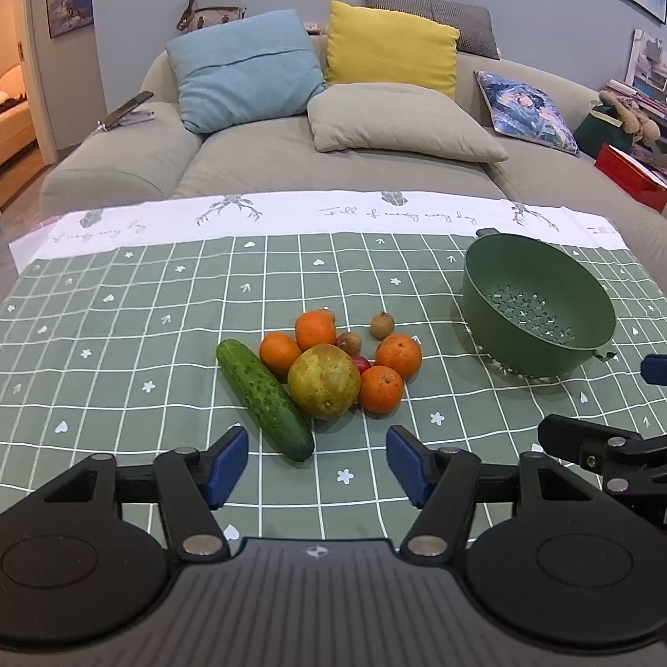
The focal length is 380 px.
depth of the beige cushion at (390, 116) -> 29.3 inches
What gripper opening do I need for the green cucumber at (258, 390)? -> 1.4 inches
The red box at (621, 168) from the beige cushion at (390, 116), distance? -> 31.3 inches
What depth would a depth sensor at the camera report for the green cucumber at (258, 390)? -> 12.8 inches
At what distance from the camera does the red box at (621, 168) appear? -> 32.2 inches
